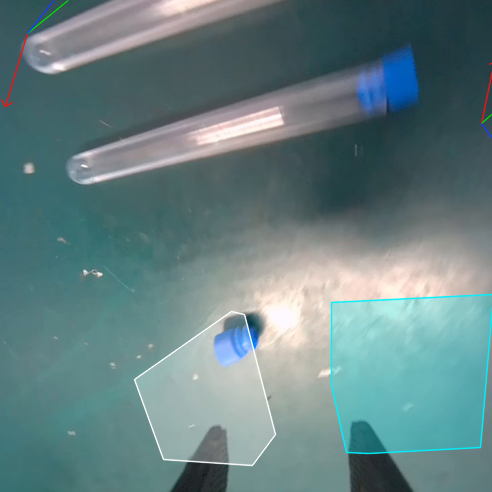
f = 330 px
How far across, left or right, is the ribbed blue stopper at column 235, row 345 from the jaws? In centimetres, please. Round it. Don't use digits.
Two centimetres to the left
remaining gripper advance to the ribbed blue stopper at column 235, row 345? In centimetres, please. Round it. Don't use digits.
Seven centimetres
